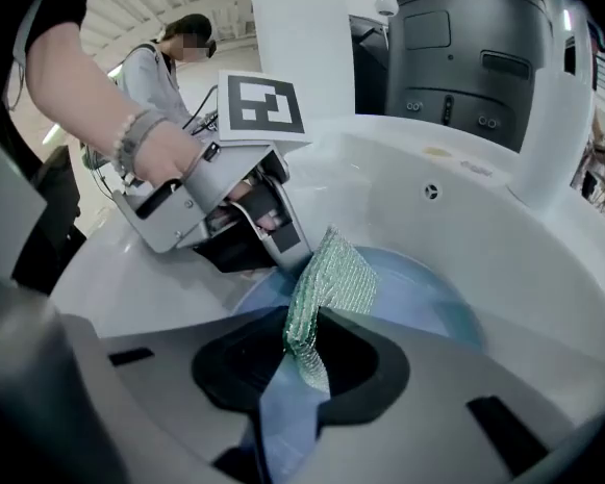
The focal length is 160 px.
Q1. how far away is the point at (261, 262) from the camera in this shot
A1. Looks like 6.5 inches.

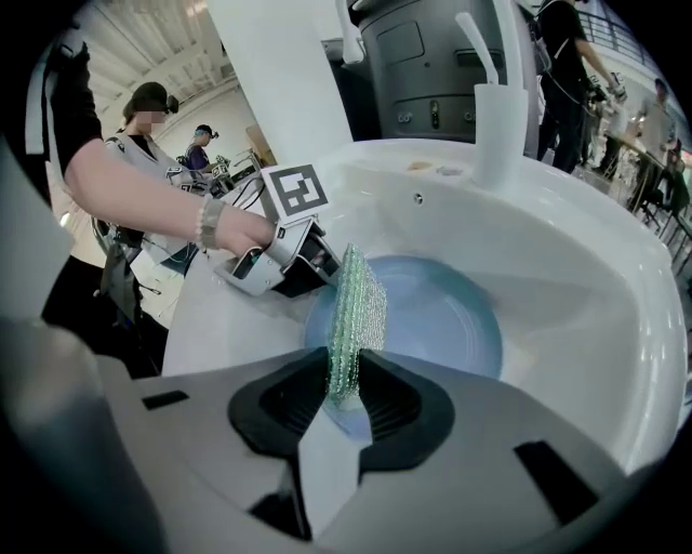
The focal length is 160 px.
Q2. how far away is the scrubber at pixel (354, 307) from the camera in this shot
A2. Looks like 4.6 inches.

